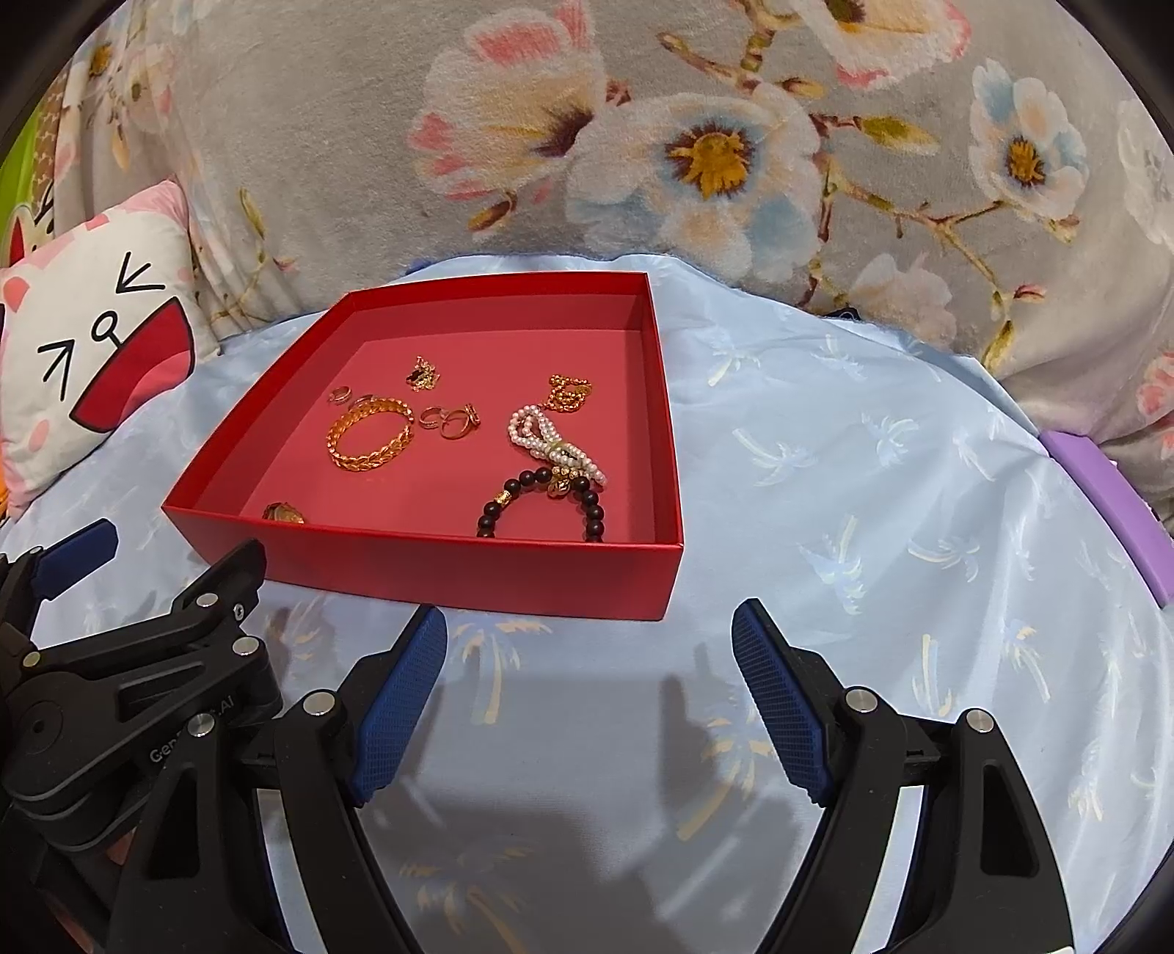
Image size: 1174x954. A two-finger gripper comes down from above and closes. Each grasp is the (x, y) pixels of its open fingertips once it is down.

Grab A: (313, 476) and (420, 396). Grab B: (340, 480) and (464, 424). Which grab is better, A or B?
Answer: A

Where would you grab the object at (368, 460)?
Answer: [[314, 461], [429, 408]]

